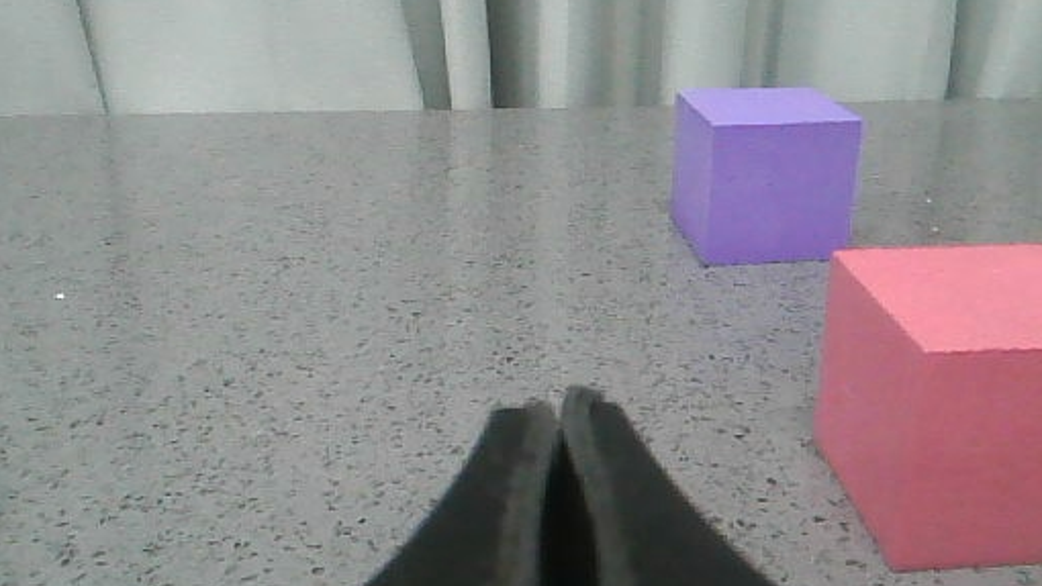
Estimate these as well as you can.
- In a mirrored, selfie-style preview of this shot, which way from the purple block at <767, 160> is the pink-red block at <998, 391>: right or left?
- Left
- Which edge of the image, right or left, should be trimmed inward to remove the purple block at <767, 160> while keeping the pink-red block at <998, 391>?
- Left
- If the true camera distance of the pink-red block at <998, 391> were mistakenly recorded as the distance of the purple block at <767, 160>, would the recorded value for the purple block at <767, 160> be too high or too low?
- Too low
